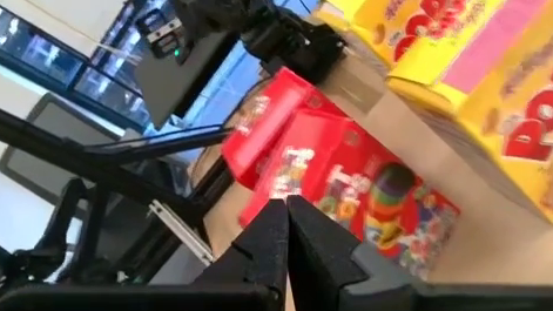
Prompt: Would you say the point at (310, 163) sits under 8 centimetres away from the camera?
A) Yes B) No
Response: B)

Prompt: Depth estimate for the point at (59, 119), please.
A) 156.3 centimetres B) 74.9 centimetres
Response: A)

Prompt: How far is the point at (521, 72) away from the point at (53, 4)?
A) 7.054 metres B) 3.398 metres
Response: B)

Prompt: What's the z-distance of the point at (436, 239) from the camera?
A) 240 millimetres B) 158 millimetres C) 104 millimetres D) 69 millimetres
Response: A)

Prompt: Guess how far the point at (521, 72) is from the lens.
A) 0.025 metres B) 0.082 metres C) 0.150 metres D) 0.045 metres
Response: C)

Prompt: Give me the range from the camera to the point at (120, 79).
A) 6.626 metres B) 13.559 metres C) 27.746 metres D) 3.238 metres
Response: D)

